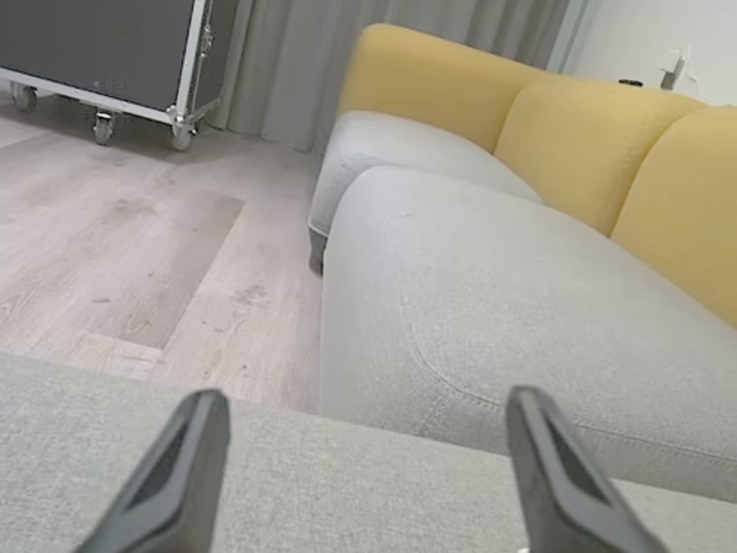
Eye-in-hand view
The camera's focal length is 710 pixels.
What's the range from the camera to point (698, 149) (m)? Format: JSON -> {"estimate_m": 1.424}
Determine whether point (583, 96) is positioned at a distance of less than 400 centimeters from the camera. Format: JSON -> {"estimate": true}
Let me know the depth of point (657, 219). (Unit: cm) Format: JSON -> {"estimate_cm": 147.7}
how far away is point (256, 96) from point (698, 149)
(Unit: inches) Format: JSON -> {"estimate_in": 98.2}
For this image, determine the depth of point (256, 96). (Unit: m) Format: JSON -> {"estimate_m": 3.533}
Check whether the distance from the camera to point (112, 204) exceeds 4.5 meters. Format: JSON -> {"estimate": false}
